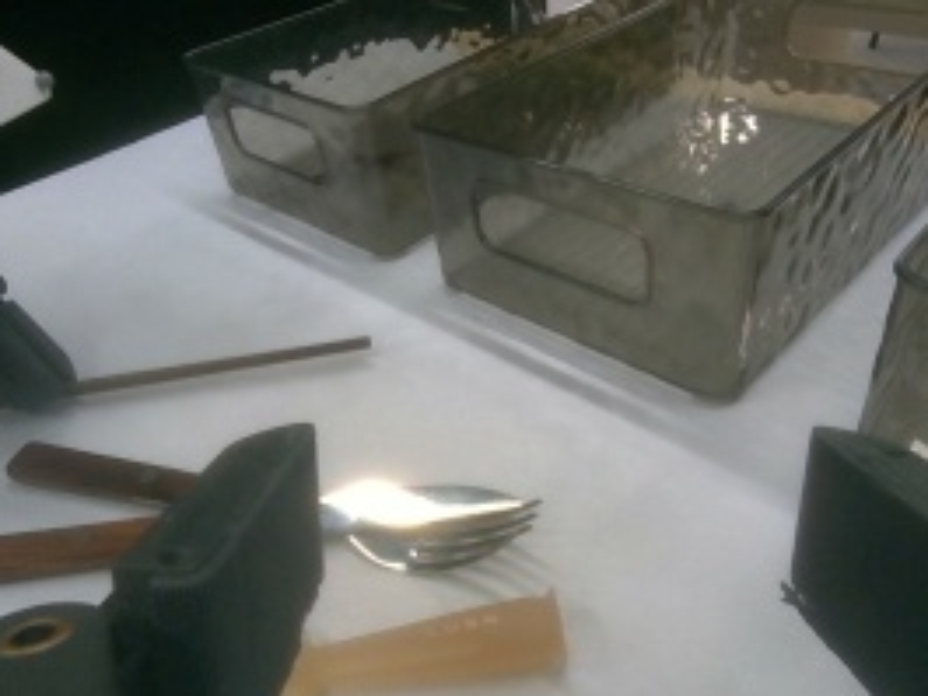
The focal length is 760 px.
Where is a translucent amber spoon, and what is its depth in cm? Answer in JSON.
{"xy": [432, 652], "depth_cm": 20.6}
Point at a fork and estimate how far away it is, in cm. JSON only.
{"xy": [421, 512], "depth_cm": 25.4}
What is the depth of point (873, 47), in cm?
41.2
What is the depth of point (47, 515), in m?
0.274
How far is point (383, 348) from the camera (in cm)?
32.6
